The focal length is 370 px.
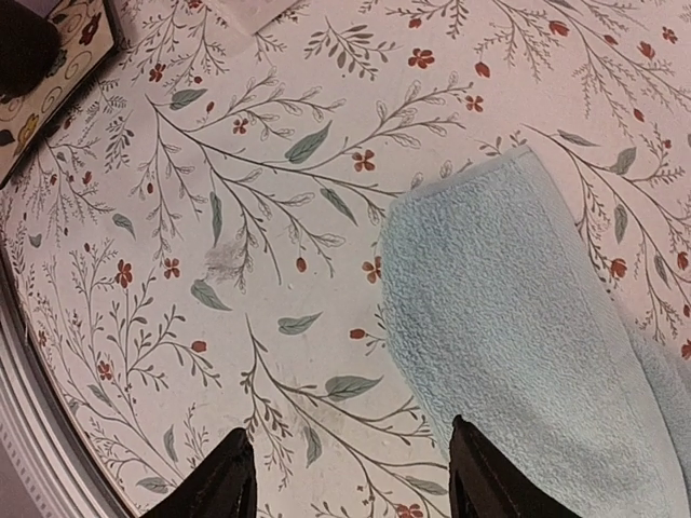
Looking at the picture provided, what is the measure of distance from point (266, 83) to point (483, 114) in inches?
5.56

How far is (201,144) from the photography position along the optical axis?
0.229 meters

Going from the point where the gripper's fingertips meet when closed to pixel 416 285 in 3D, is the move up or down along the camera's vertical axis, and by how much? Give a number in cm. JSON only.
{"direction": "up", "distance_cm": 3.7}

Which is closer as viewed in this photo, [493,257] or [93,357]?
[493,257]

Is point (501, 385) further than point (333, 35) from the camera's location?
No

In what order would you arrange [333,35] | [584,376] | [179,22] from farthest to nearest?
1. [179,22]
2. [333,35]
3. [584,376]

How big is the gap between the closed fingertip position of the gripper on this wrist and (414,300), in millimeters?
108

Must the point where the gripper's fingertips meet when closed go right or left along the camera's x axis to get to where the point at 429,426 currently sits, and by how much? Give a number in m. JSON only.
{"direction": "right", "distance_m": 0.043}

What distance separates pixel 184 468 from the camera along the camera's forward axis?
208mm

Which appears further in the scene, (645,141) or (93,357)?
(93,357)

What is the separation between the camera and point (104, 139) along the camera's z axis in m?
0.251

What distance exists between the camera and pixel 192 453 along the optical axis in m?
0.208

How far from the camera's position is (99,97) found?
0.260m

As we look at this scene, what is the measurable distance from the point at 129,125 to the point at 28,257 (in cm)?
16.8

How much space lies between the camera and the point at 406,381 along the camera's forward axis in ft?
0.617

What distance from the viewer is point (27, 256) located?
0.261 meters

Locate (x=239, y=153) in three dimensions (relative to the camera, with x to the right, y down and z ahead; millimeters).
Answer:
(-69, -66, 222)

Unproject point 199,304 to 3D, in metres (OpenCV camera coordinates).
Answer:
(-0.092, 0.030, 0.216)

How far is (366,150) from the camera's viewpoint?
20.6 centimetres

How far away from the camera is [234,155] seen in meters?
0.222

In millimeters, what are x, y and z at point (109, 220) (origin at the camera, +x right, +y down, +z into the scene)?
(-181, -27, 239)

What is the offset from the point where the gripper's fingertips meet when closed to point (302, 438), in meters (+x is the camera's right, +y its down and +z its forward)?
(-0.027, 0.053, 0.102)

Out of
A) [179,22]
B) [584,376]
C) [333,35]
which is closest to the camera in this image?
[584,376]

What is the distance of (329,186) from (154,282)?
0.134 meters

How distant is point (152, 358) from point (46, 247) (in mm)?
162

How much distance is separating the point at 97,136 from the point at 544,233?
342 millimetres

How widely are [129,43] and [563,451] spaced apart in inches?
18.12
